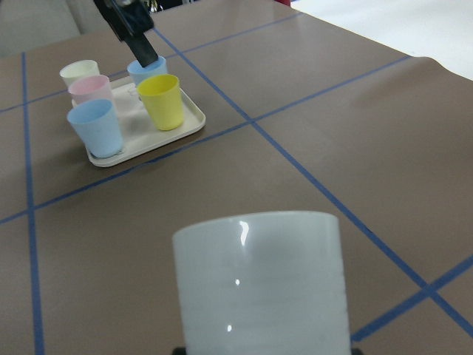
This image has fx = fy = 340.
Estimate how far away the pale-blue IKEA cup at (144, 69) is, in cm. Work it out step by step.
Actual size: about 7.6 cm
Endpoints: (130, 75), (165, 61)
Size in the image = sqrt((165 - 130)^2 + (75 - 61)^2) = 38 px
Depth = focal length * actual size / size in the image = 340 * 7.6 / 38 = 68.0 cm
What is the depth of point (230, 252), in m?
0.116
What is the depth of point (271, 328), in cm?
11.3
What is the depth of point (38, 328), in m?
0.392
